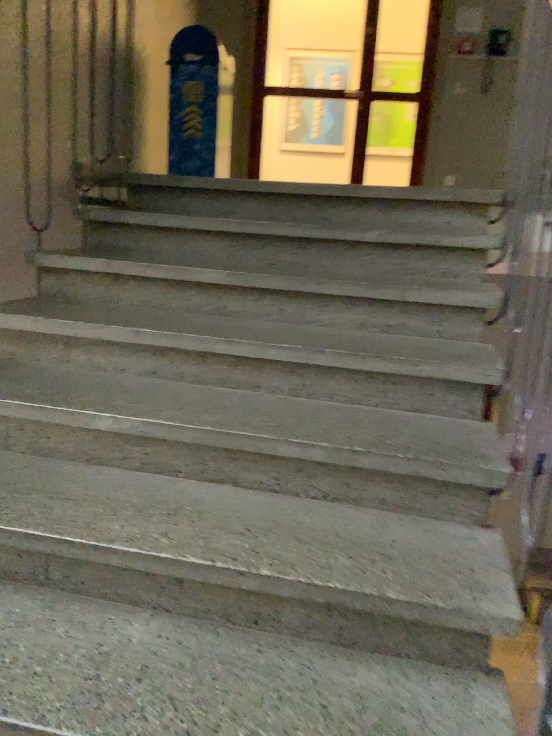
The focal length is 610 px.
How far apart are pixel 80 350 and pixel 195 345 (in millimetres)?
402

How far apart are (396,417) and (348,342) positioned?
1.09ft

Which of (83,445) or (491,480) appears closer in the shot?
(491,480)

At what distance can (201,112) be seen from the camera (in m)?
4.24

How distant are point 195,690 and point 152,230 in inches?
69.4

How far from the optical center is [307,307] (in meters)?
1.96

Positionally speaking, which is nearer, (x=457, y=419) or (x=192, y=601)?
(x=192, y=601)

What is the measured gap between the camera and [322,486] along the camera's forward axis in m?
1.47

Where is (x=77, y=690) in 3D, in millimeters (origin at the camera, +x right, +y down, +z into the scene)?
(-344, 575, 1061)

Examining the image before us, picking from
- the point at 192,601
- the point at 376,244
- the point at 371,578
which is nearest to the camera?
the point at 371,578

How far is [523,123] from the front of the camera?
81.9 inches

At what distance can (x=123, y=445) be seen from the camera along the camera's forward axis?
1566 mm

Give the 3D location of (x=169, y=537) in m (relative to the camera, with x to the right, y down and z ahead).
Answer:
(-0.22, 0.37, 1.27)

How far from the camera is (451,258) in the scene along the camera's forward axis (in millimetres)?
2113

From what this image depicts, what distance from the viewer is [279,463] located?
1479 millimetres

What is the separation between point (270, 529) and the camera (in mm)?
1335

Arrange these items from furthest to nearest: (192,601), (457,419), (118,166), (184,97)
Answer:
(184,97)
(118,166)
(457,419)
(192,601)

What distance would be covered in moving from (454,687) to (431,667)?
0.06 metres

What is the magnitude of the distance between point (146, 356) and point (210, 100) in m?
2.98

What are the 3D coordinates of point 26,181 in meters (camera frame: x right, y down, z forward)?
(-1.12, -0.80, 2.73)

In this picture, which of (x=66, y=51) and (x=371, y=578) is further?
(x=66, y=51)

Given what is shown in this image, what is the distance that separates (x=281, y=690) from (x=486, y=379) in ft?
3.04

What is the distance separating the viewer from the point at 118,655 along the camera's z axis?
1.15 metres
